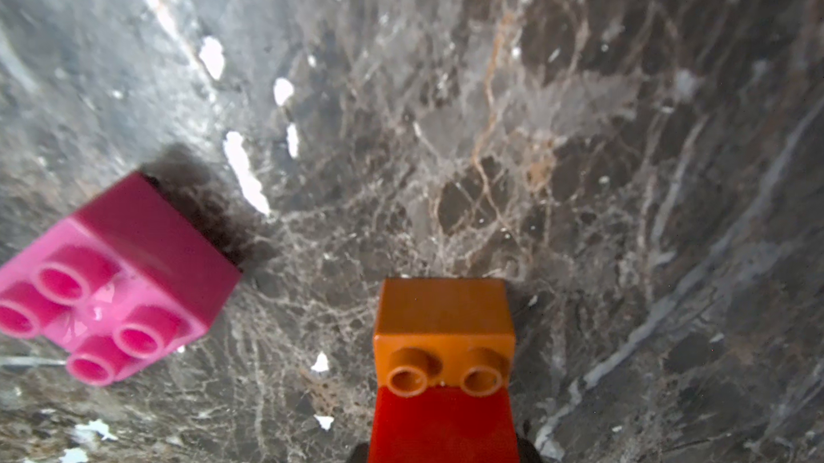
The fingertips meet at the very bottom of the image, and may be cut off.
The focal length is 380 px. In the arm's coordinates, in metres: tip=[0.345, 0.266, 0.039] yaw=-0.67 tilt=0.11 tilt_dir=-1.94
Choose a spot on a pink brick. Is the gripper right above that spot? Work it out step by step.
Pink brick: pixel (123, 285)
Going straight down, the gripper lands at: (437, 461)
Offset right in the image ≈ -0.063 m
Offset up in the image ≈ 0.046 m
Image right, in the arm's axes = (cos(yaw), sin(yaw)) = (cos(-0.67), sin(-0.67)) = (0.784, -0.621)
Image up, in the arm's axes = (-sin(yaw), cos(yaw)) = (0.621, 0.784)
Move = offset right × image right + offset up × image up = -0.063 × (0.784, -0.621) + 0.046 × (0.621, 0.784) = (-0.021, 0.075) m
Target = tip + move = (0.345, 0.266) + (-0.021, 0.075) = (0.324, 0.341) m
Distance to move = √((-0.021)² + 0.075²) = 0.078 m
Lined up (within 0.02 m)? 0.078 ≥ 0.02, so no
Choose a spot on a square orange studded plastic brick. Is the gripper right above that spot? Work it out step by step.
Square orange studded plastic brick: pixel (442, 335)
Going straight down, the gripper lands at: (437, 461)
Offset right in the image ≈ 0.001 m
Offset up in the image ≈ 0.033 m
Image right, in the arm's axes = (cos(yaw), sin(yaw)) = (cos(-0.67), sin(-0.67)) = (0.784, -0.621)
Image up, in the arm's axes = (-sin(yaw), cos(yaw)) = (0.621, 0.784)
Move = offset right × image right + offset up × image up = 0.001 × (0.784, -0.621) + 0.033 × (0.621, 0.784) = (0.021, 0.025) m
Target = tip + move = (0.345, 0.266) + (0.021, 0.025) = (0.366, 0.291) m
Distance to move = √(0.021² + 0.025²) = 0.033 m
Lined up (within 0.02 m)? 0.033 ≥ 0.02, so no
